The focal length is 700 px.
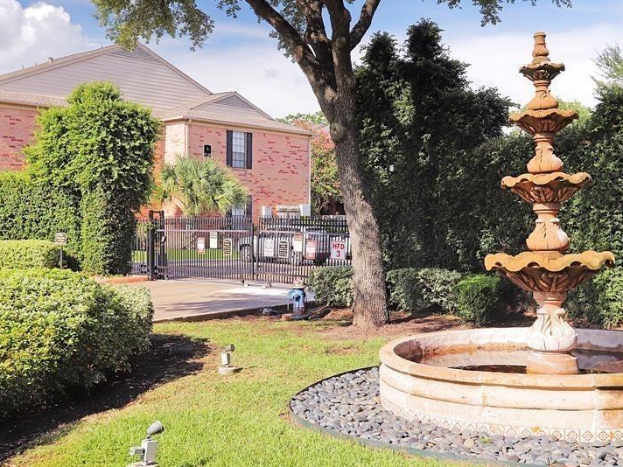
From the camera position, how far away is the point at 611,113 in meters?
11.1

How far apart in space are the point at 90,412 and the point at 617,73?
31.3 meters

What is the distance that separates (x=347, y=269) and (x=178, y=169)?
16.7 meters

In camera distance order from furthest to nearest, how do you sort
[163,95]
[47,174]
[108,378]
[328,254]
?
1. [163,95]
2. [47,174]
3. [328,254]
4. [108,378]

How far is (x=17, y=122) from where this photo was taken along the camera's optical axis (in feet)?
98.1

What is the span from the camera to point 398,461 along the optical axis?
194 inches

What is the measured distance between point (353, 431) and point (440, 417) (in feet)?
2.41

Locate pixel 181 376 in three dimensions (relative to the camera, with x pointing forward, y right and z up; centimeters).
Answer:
(845, -155, -171)

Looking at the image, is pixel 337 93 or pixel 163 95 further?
pixel 163 95

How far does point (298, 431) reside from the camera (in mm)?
5797

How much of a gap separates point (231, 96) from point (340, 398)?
1246 inches

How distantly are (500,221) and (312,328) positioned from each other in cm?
396

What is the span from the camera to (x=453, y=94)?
1333 cm

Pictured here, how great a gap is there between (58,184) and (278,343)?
13.1 metres

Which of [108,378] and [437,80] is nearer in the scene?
[108,378]

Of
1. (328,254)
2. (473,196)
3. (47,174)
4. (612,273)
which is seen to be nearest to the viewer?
(612,273)

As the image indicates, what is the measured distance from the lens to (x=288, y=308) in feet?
46.7

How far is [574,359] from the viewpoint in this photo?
6239 millimetres

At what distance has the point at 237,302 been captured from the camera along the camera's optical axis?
49.6 ft

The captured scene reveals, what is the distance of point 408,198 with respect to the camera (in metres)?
14.2

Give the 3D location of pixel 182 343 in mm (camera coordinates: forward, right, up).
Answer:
(10503, -1917, -1633)

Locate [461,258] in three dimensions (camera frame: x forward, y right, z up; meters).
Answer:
(13.37, 2.90, -0.48)

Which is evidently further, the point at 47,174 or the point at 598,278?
the point at 47,174
